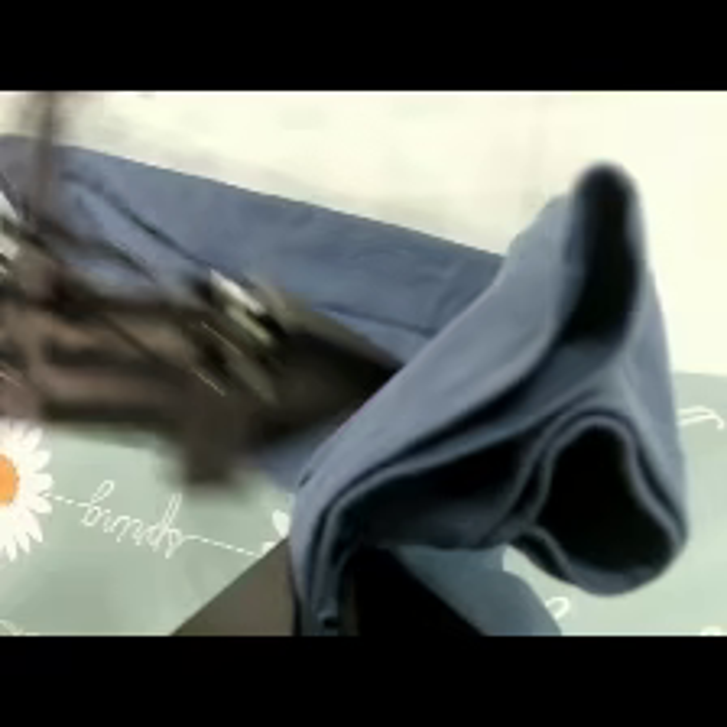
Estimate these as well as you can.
**Question:** which one is more distant point (215, 118) or point (725, 559)
**Answer:** point (215, 118)

**Question:** Report the point-to-point distance between point (76, 559) and point (50, 433). Roughly is fine.
**Answer:** 10 centimeters

**Question:** Distance of point (465, 271) from the lens? Roughly is fine.
**Answer:** 38 centimeters

**Question:** Guess how far point (76, 559) is from the lens. Roughly is fine.
**Answer:** 54 centimeters

**Question:** What's the distance to point (50, 433) from the camera position? Roughly is fine.
**Answer:** 55 centimeters

